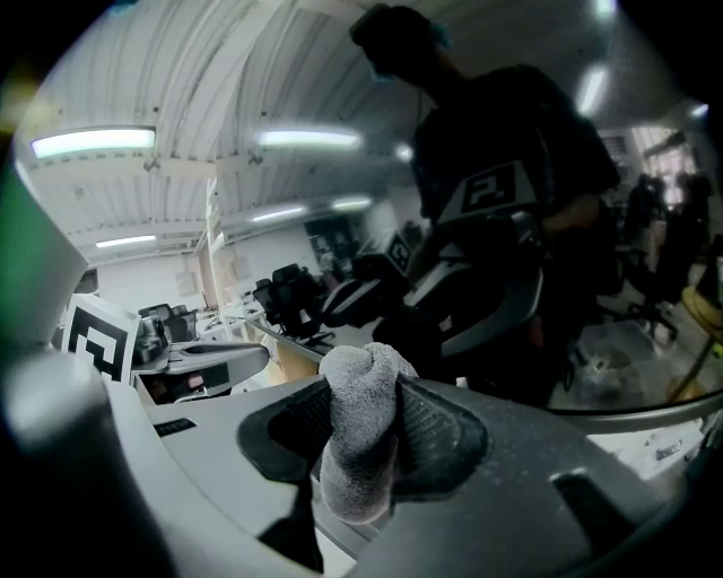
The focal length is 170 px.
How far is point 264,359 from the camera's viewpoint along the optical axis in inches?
6.67

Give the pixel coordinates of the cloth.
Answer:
(360, 445)

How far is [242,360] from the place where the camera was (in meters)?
0.142

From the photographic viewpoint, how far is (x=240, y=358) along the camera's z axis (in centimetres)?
14.0
